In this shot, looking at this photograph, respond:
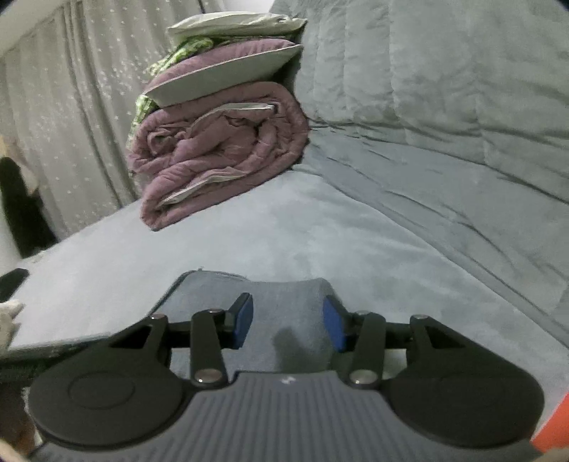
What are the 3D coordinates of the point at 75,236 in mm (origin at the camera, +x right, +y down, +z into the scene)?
(-1095, 8, 1048)

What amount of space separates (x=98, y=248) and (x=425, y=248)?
87.3cm

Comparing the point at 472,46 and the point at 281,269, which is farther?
the point at 281,269

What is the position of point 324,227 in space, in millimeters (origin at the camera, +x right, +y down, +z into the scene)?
(51, -10, 349)

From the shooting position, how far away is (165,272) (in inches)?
15.92

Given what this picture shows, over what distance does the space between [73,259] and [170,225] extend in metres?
0.475

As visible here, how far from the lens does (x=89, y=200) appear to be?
6.058ft

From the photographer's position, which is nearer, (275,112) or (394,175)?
(394,175)

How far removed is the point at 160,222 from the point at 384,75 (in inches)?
23.70

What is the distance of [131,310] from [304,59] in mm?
651

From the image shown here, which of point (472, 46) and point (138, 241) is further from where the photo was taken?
point (138, 241)

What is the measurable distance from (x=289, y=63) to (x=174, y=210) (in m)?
0.503

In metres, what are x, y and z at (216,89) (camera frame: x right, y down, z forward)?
(-0.179, -0.372, 0.583)

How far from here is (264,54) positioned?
0.549 metres

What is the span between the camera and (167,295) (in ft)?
0.821

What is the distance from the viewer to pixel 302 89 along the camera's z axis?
57.4 centimetres

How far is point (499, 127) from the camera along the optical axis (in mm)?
164

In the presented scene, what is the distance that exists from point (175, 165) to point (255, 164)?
20.8cm

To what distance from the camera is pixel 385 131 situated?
1.167 ft

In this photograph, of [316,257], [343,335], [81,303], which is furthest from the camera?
[81,303]

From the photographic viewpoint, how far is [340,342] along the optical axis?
0.094m

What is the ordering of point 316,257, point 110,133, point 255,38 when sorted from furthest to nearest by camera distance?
1. point 110,133
2. point 255,38
3. point 316,257

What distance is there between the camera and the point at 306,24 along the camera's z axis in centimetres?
53.3
